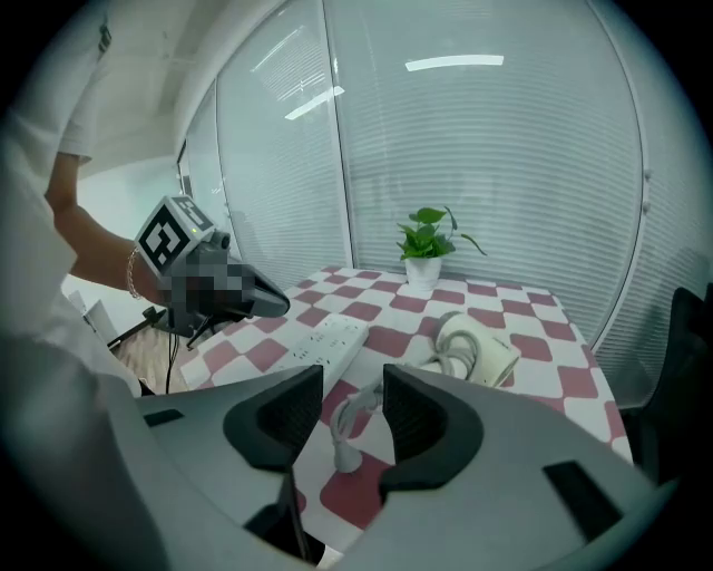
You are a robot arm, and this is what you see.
**Question:** The strip @ [329, 341] and the potted plant @ [429, 248]: which one is nearer to the camera?
**Answer:** The strip

**Question:** As seen in the photo, which lies farther from the camera: the surface at [284, 194] or the surface at [453, 220]?
**Answer:** The surface at [284, 194]

**Question:** Which of the surface at [399, 250] and the surface at [225, 378] is at the greater distance from the camera?
**Answer:** The surface at [399, 250]

**Question:** checking depth order, the surface at [459, 306] or the surface at [360, 212] nearer the camera?
**Answer:** The surface at [459, 306]

**Question:** How much distance separates the camera from the surface at [382, 248]? (in m)
**Answer:** 0.644 m

**Question:** Report the point-to-point distance between the potted plant @ [429, 248] and the surface at [360, 212]. (in m)
**Answer:** 0.359 m

